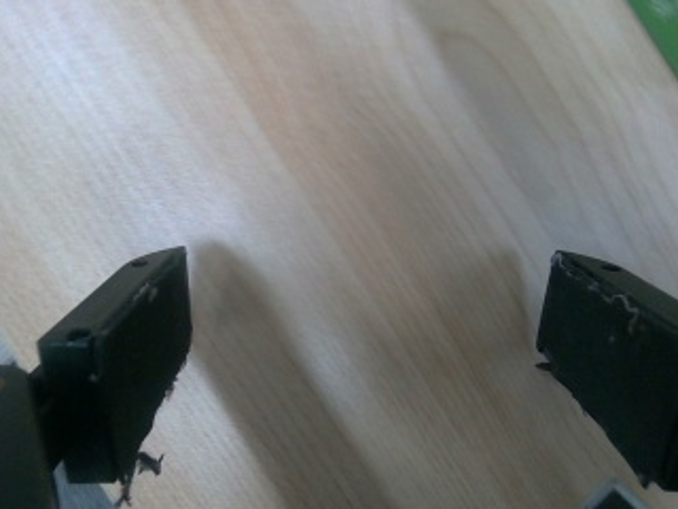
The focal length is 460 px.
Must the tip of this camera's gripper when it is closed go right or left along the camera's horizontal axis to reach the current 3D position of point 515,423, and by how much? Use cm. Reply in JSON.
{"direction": "right", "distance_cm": 3.8}

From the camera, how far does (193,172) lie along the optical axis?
0.106 m

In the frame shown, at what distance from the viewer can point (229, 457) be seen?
0.110 m

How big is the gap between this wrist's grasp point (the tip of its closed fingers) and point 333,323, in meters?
0.012

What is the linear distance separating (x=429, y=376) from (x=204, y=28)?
0.096 meters

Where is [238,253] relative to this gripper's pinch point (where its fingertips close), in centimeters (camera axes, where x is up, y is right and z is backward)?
(0.7, -2.8, 0.5)

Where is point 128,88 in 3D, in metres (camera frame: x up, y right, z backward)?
(0.039, -0.049, -0.104)

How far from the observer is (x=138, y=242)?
0.350 feet

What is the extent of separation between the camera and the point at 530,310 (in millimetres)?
110

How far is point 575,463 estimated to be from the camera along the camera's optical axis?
0.112 metres

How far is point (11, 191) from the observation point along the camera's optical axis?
0.105m

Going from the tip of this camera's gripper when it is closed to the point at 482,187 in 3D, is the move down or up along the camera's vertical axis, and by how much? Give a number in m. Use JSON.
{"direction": "up", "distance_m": 0.022}

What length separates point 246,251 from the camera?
10.7 centimetres

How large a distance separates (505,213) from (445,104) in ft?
0.093

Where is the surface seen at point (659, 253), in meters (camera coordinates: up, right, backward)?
(0.000, 0.075, -0.110)

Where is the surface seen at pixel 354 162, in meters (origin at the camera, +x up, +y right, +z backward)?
(0.021, 0.004, -0.107)

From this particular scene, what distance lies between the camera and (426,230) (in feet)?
0.355

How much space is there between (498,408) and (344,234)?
0.055 m

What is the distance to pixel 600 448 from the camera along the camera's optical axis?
0.363ft

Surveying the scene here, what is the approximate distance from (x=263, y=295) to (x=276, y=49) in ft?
0.187

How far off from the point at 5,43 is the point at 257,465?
116mm

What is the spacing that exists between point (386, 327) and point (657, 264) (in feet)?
0.213
